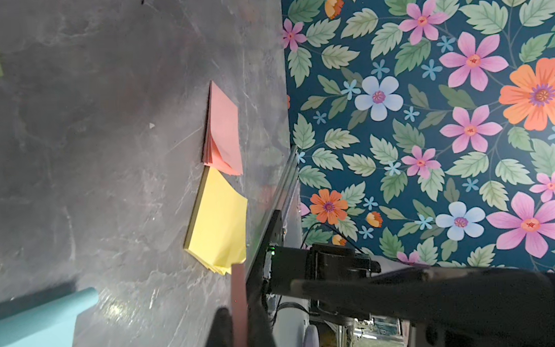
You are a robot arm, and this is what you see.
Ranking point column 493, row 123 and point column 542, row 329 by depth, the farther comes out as point column 493, row 123.
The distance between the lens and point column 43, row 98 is 142 millimeters.
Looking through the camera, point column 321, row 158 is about 800 millimeters away.
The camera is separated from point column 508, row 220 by 779 millimeters.
